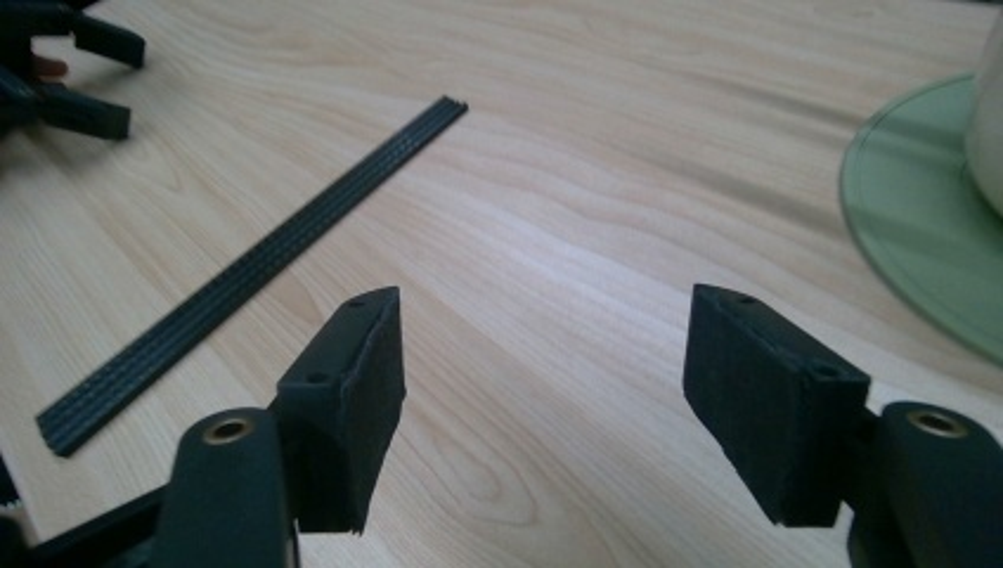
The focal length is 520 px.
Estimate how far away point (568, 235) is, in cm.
21.8
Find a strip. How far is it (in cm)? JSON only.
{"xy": [254, 273], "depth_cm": 23.6}
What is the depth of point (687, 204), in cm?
21.5
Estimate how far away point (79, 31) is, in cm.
35.0
